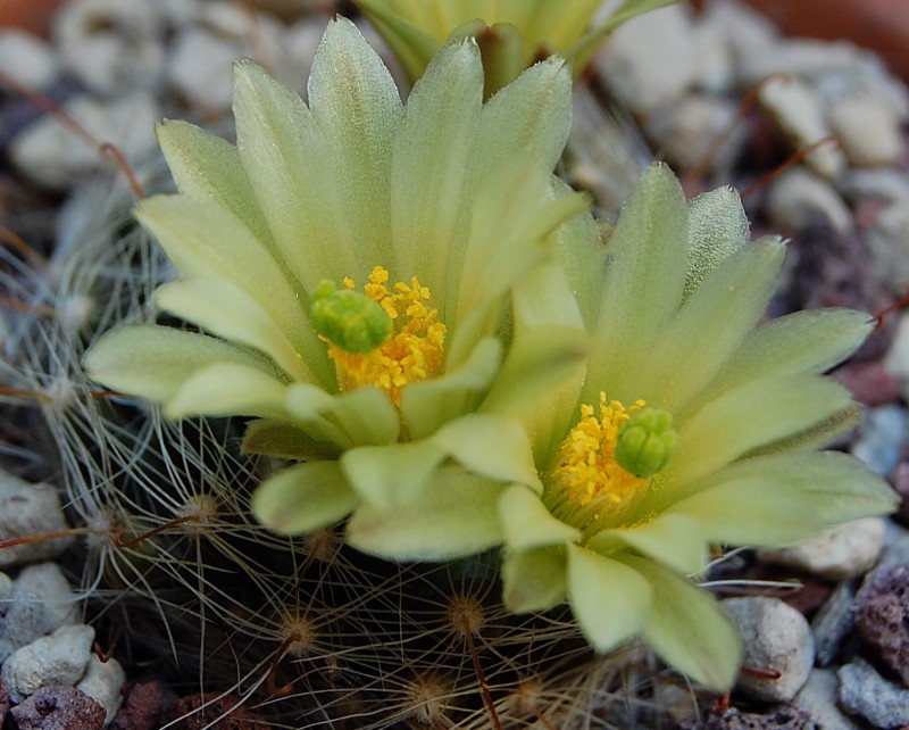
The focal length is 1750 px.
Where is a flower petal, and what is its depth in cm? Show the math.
Location: (448, 168)
Edge pixels: (441, 316), (455, 43)
Apparent size = sqrt((455 - 441)^2 + (316 - 43)^2) = 273 px
True size ≈ 1.2 cm
Depth = focal length * true size / apparent size = 1750 * 1.2 / 273 = 7.7 cm
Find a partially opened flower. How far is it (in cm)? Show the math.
Location: (669, 430)
Edge pixels: (592, 644), (747, 221)
Apparent size = sqrt((747 - 592)^2 + (644 - 221)^2) = 451 px
True size ≈ 1.9 cm
Depth = focal length * true size / apparent size = 1750 * 1.9 / 451 = 7.4 cm
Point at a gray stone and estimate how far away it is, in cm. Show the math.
Location: (73, 151)
Edge pixels: (15, 164), (159, 113)
Apparent size = sqrt((159 - 15)^2 + (164 - 113)^2) = 153 px
True size ≈ 1.0 cm
Depth = focal length * true size / apparent size = 1750 * 1.0 / 153 = 11.4 cm
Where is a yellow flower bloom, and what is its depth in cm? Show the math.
Location: (349, 232)
Edge pixels: (253, 509), (553, 59)
Apparent size = sqrt((553 - 253)^2 + (509 - 59)^2) = 541 px
True size ≈ 2.3 cm
Depth = focal length * true size / apparent size = 1750 * 2.3 / 541 = 7.4 cm
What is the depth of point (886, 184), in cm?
11.8
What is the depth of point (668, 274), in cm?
7.4
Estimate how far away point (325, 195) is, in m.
0.076
